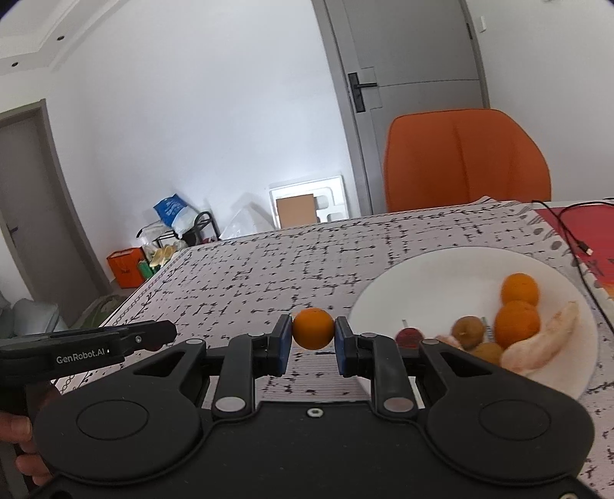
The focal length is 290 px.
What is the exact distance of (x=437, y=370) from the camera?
0.07m

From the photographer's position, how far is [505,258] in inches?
9.32

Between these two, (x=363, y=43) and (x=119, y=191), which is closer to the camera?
(x=363, y=43)

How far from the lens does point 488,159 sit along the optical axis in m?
0.63

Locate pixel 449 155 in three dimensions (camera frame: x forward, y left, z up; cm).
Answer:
(65.0, -34.5, 25.2)

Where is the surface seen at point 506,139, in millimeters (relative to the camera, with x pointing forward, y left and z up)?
(594, -510, 304)

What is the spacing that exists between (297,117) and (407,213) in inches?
51.99

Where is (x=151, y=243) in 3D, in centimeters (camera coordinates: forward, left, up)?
(193.2, 124.6, 7.7)

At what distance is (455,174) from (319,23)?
4.170 ft

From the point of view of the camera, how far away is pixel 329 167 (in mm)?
1663

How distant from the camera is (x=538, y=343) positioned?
0.14 metres

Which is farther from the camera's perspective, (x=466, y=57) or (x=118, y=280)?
(x=118, y=280)

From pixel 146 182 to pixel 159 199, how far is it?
0.18m

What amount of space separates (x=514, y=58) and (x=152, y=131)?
224.7cm

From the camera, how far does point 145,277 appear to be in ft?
6.88

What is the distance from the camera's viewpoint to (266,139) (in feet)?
5.37

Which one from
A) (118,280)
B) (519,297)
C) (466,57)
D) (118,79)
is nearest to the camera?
(519,297)

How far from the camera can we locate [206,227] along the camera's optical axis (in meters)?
1.92

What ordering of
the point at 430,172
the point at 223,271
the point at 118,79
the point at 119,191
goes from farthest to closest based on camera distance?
1. the point at 119,191
2. the point at 118,79
3. the point at 430,172
4. the point at 223,271

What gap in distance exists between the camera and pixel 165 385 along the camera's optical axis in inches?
2.31

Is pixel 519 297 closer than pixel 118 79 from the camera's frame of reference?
Yes

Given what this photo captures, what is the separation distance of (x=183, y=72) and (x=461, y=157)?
69.18 inches

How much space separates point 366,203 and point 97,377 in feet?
5.36
